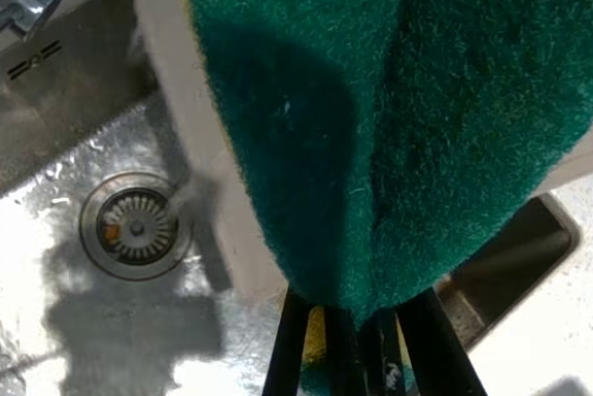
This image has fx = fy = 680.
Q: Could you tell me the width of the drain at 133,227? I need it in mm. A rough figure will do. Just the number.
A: 104
